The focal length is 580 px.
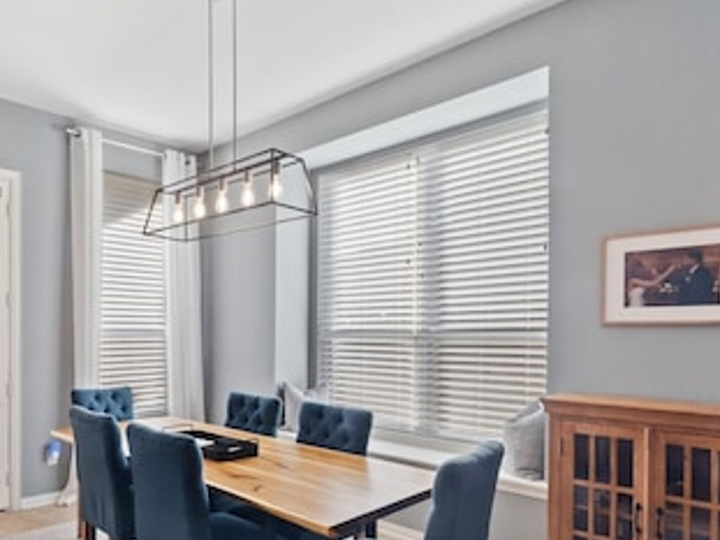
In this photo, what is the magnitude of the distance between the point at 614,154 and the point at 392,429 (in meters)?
2.09

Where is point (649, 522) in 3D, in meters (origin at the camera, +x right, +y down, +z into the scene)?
(1.07, 1.00, 2.47)

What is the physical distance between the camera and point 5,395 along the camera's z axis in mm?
3456

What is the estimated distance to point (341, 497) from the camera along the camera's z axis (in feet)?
6.47

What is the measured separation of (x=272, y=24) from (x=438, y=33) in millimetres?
910

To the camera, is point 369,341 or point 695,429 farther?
point 369,341

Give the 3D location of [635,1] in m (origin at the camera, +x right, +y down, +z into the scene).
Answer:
(1.13, -1.15, 3.15)

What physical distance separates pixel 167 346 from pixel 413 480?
2938 millimetres

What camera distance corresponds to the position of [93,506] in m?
2.30

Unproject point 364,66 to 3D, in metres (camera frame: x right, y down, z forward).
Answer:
(-0.05, -1.21, 3.82)

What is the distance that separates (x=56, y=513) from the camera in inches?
136

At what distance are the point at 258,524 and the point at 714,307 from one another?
207cm

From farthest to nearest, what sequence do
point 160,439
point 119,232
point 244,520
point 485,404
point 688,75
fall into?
1. point 119,232
2. point 485,404
3. point 688,75
4. point 244,520
5. point 160,439

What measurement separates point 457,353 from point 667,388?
126cm

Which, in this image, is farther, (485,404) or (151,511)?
(485,404)

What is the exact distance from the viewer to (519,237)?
3698mm

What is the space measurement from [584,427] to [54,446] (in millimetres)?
3353

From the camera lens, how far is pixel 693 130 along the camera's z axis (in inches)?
116

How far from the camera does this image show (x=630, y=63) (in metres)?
3.12

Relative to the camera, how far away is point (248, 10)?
3.06 m

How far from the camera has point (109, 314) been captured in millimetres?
4292

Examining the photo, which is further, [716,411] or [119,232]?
[119,232]

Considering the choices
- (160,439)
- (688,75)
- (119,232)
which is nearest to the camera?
(160,439)
